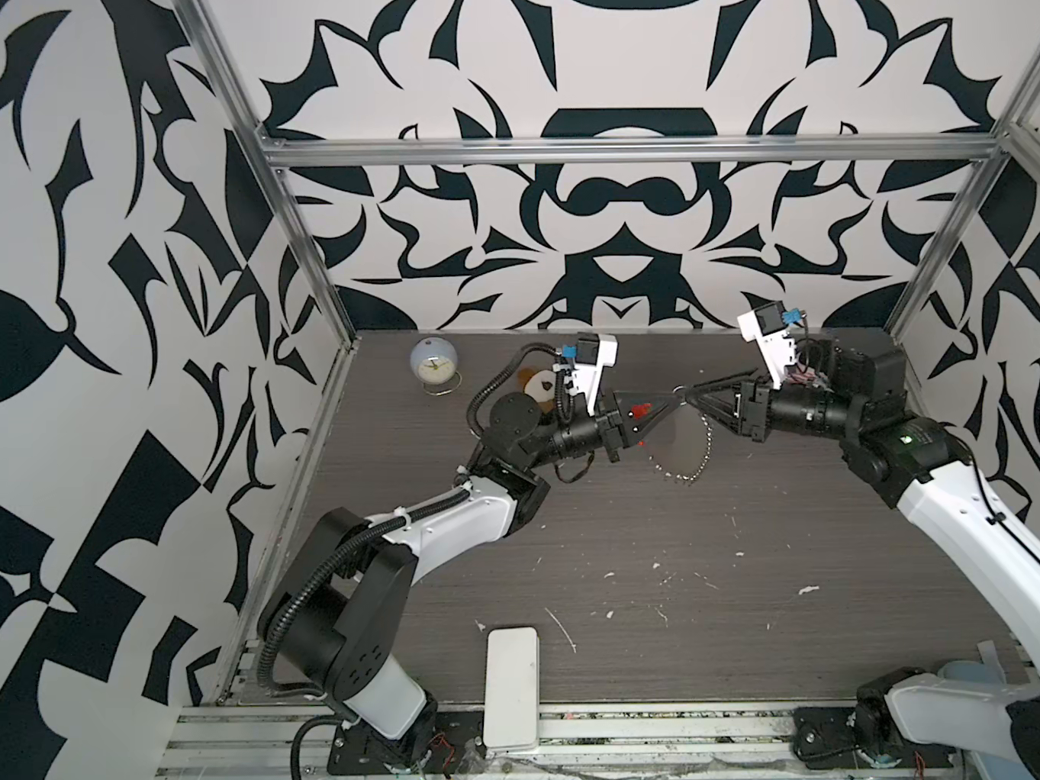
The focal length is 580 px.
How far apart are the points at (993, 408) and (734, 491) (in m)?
0.456
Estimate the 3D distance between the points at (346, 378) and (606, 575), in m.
0.693
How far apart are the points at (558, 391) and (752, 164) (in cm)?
61.3
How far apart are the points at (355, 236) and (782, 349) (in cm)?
85.2
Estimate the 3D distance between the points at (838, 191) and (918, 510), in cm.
71.7
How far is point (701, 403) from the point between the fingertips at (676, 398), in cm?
4.1
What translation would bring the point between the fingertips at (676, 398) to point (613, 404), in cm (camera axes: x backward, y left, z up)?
4.1, 7.9, -0.7
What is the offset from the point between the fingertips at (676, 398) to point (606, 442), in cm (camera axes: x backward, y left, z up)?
4.2, 8.7, -5.1
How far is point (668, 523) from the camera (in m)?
0.961
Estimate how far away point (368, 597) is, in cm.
45.4
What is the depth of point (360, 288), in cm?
119.3
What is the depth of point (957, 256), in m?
1.089
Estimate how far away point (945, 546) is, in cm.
50.8
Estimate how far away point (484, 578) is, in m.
0.904
